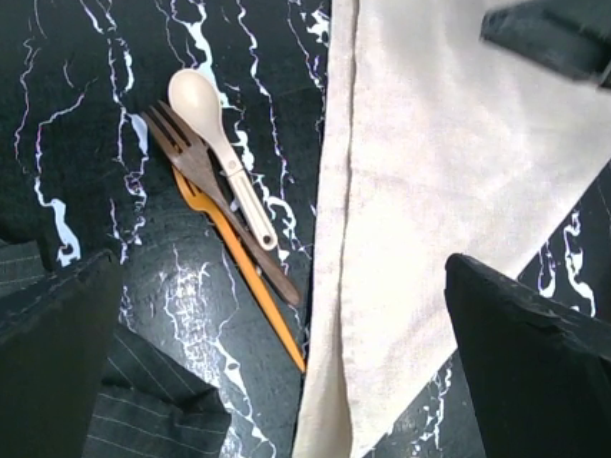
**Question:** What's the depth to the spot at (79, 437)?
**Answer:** 0.121 m

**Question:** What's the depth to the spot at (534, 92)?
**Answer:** 0.500 m

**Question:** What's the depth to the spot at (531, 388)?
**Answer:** 0.102 m

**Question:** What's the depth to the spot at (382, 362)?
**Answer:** 0.423 m

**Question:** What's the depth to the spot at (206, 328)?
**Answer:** 0.371 m

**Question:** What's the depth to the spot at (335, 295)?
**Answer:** 0.410 m

